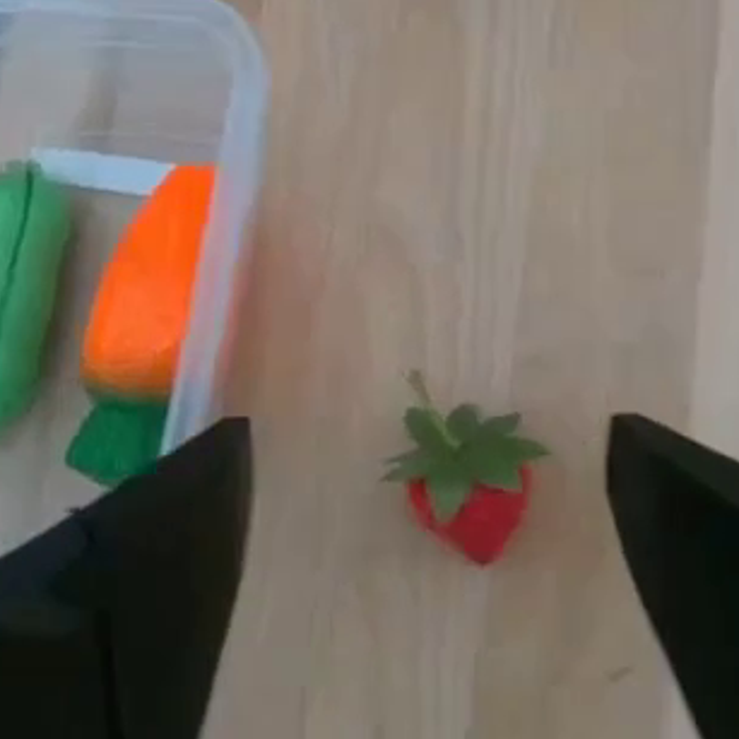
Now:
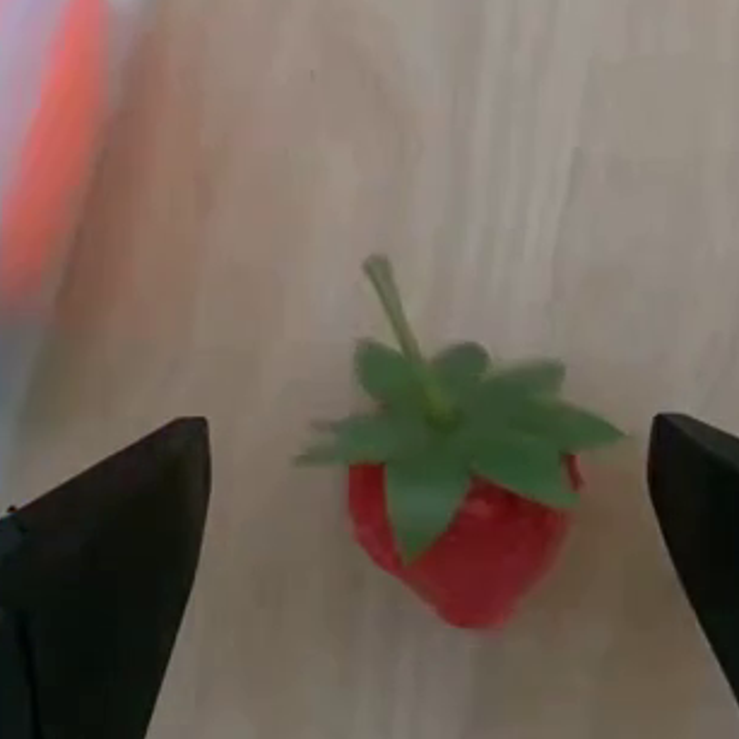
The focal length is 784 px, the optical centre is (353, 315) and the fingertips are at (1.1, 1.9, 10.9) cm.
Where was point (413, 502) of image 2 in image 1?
[443, 497]
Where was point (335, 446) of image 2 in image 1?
[399, 470]
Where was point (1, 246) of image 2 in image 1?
[218, 376]
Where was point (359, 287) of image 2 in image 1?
[403, 385]
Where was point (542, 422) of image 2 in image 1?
[508, 448]
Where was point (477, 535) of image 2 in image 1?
[478, 512]
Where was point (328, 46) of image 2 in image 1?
[367, 234]
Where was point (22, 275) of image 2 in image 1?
[223, 389]
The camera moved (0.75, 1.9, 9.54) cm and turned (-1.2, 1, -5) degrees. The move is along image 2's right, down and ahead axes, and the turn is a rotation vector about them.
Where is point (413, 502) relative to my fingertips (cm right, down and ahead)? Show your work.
In image 1: (443, 497)
Lens distortion: small
Without the rotation = (443, 497) rotated by (1.2, -1, 5) degrees = (413, 486)
Shift in y = 486 - 502 = -16 px
Pixels from centre = 486 - 315 = 171 px
Depth = (focal length · move down - pixels from centre · move ahead) / shift = (784 · 1.9 - 171 · 9.54) / (-16) = (1489.6 - 1631.34) / (-16) = -141.74 / (-16) = 8.9 cm
Right of the camera = (x - centre x) · depth / focal length = (413 - 353) · 8.9 / 784 = 0.7 cm
Down from the camera = (y - centre y) · depth / focal length = (502 - 315) · 8.9 / 784 = 2.1 cm
From the fingertips = (right, down, depth) - fingertips = (0.7, 2.1, 8.9) - (1.1, 1.9, 10.9) = (-0.4, 0.2, -2.0) cm
Between the fingers? yes
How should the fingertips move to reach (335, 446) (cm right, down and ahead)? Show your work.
In image 1: (399, 470)
Lens distortion: small
Without the rotation = (399, 470) rotated by (1.2, -1, 5) degrees = (372, 456)
Shift in x = 372 - 335 = 37 px
Pixels from centre = 372 - 353 = 19 px
Depth = (focal length · move right - pixels from centre · move ahead) / shift = (784 · 0.75 - 19 · 9.54) / 37 = (588 - 181.26) / 37 = 406.74 / 37 = 11.0 cm
Right of the camera = (x - centre x) · depth / focal length = (335 - 353) · 11.0 / 784 = -0.3 cm
Down from the camera = (y - centre y) · depth / focal length = (446 - 315) · 11.0 / 784 = 1.8 cm
From the fingertips = (right, down, depth) - fingertips = (-0.3, 1.8, 11.0) - (1.1, 1.9, 10.9) = (-1.4, -0.1, 0.1) cm
Between the fingers? yes
